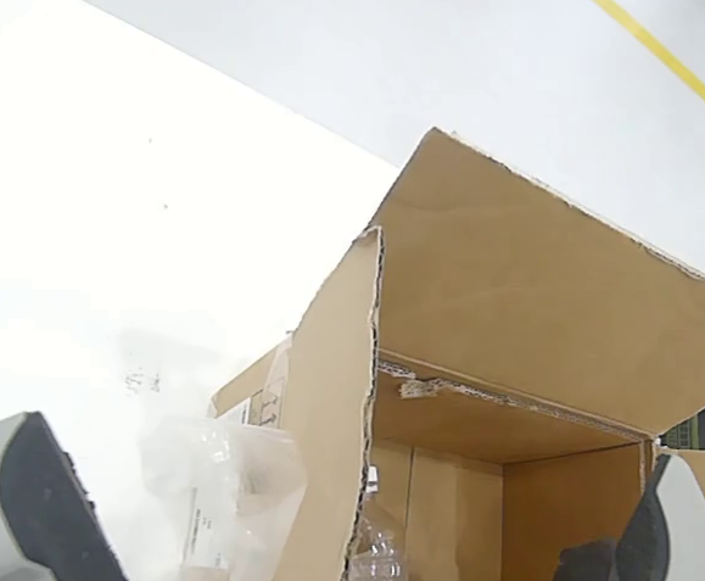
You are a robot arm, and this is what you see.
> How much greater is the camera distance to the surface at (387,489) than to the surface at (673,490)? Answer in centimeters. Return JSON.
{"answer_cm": 37.9}
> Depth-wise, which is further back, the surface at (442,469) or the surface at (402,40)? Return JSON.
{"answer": "surface at (402,40)"}
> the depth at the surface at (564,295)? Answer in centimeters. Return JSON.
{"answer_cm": 31.1}
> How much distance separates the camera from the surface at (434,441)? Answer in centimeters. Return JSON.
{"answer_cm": 47.7}
